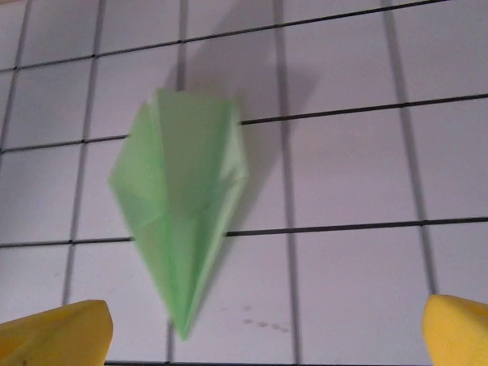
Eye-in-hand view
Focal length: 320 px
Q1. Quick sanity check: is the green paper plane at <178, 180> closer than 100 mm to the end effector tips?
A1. no

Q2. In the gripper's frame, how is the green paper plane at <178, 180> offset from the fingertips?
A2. 67 mm to the left; 31 mm down; 171 mm forward

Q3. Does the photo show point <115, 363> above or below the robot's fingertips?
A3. below

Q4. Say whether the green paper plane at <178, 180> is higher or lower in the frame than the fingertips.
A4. higher

